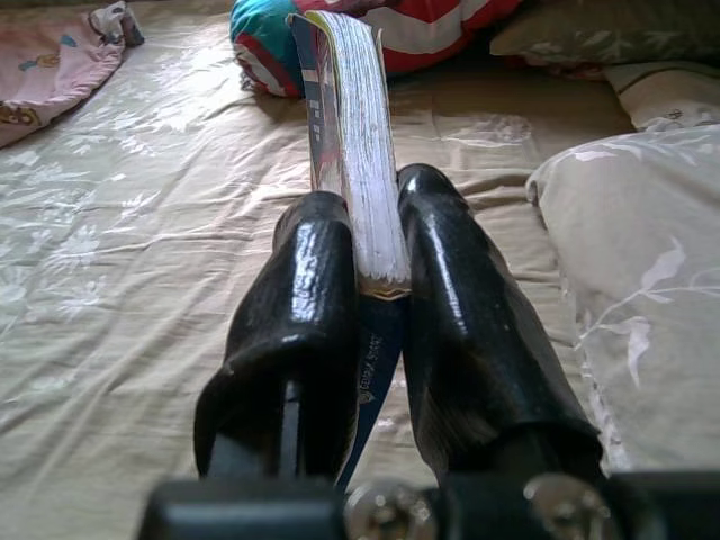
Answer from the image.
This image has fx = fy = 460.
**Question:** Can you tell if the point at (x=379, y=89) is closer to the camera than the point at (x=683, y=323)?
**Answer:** Yes.

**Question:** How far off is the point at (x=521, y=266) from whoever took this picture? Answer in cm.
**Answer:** It's 53.7 cm away.

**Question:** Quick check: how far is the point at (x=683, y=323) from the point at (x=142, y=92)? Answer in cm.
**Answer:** Roughly 99.0 cm.

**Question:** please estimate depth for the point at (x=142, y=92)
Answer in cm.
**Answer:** I'd estimate 92.1 cm.

